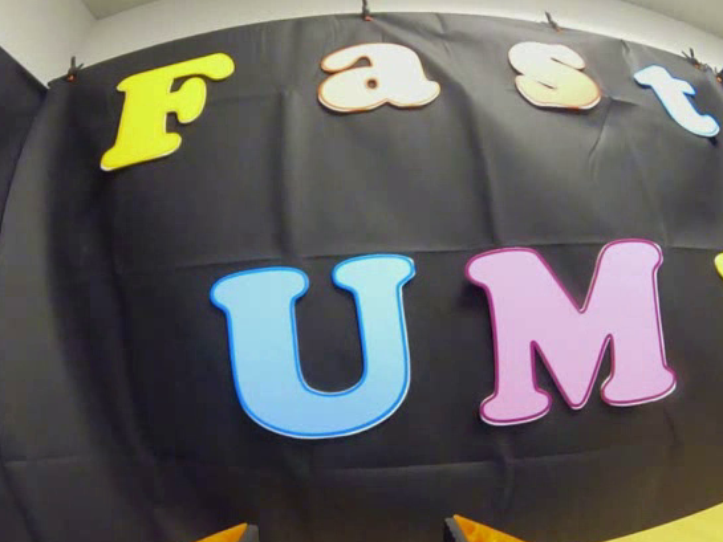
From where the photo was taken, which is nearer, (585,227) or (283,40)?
(585,227)

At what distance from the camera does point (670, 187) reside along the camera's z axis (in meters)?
0.68

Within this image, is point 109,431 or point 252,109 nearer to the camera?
point 109,431

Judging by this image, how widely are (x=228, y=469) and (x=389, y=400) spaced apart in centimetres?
33.1

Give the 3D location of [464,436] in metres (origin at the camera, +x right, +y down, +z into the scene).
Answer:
(0.174, 0.303, 0.632)

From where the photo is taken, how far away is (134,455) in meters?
0.65

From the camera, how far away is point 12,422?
20.60 inches

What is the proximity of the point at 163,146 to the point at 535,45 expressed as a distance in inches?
34.46

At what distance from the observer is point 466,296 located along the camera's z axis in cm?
66.8

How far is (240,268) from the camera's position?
2.301 feet

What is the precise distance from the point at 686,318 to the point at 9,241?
1.29 metres

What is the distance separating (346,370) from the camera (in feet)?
2.18

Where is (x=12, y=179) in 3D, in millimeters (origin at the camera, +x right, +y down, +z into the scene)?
(-721, -264, 655)

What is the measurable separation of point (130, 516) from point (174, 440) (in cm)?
21.6

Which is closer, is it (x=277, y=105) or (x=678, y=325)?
(x=678, y=325)

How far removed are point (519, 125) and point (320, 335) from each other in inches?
23.36

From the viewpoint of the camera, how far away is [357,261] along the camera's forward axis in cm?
68.4

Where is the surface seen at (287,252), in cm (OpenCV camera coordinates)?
(-12.4, -3.7, 70.4)

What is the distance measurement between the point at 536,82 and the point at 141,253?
90.4 cm

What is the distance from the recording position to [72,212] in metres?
0.73

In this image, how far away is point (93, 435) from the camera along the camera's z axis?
2.044ft
